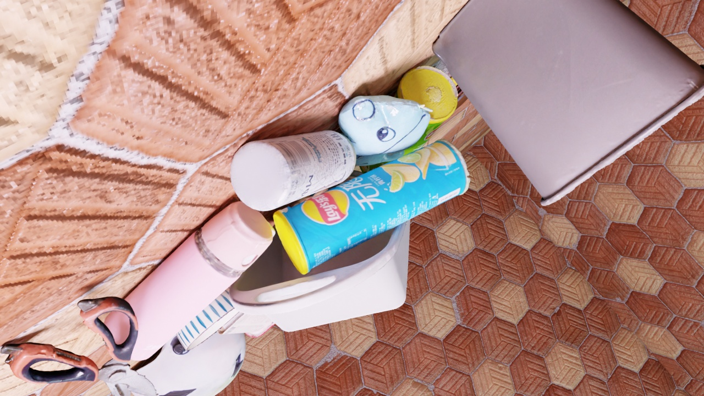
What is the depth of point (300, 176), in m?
0.44
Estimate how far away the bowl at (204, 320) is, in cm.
77.7
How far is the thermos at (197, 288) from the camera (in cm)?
53.6
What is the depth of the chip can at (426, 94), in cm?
67.4
